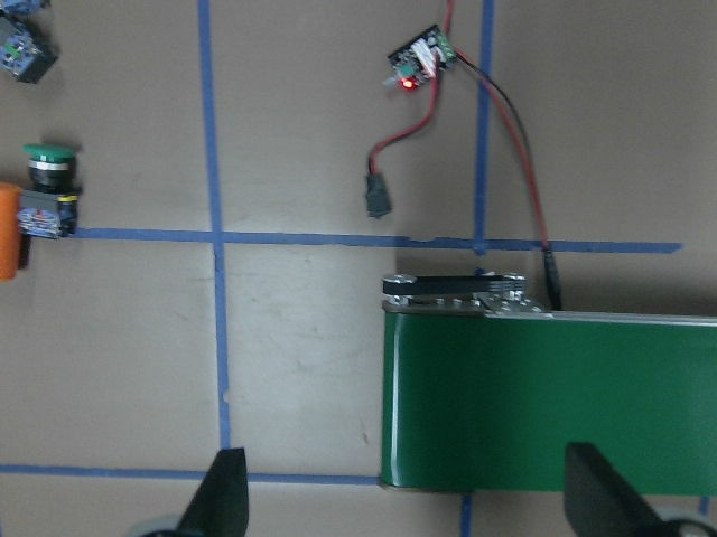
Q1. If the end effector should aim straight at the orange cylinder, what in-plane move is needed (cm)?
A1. Left by 31 centimetres, up by 9 centimetres.

